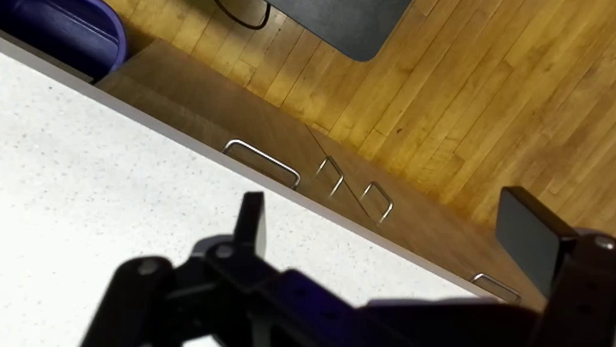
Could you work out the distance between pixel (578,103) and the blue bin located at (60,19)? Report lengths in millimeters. Estimated: 1491 millimeters.
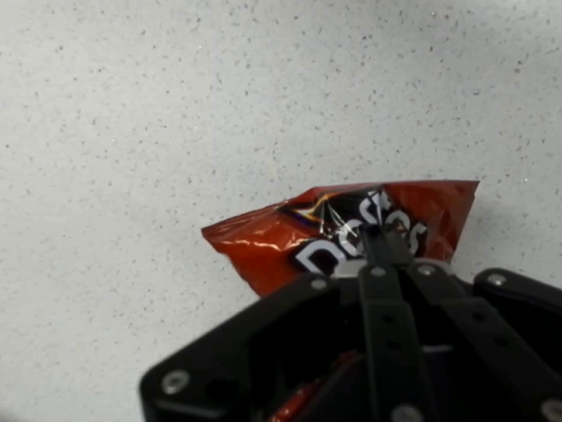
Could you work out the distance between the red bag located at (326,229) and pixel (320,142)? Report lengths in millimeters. Estimated: 125 millimeters.
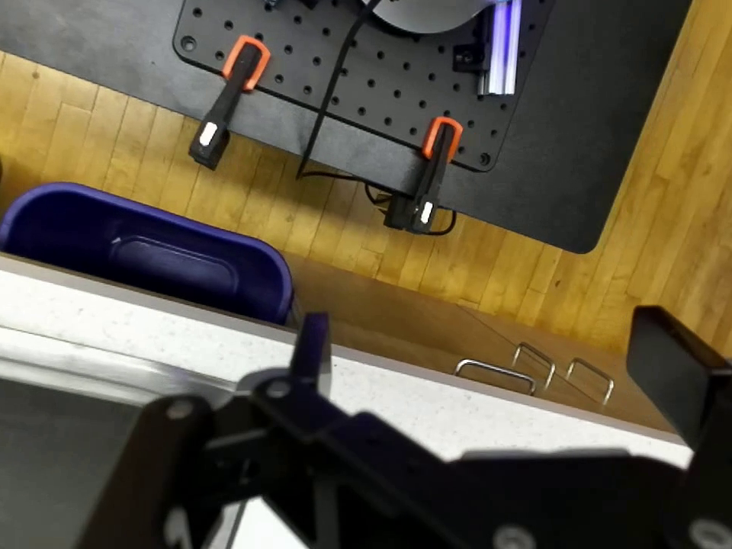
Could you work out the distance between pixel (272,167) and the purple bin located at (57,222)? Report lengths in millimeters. Estimated: 483 millimeters.
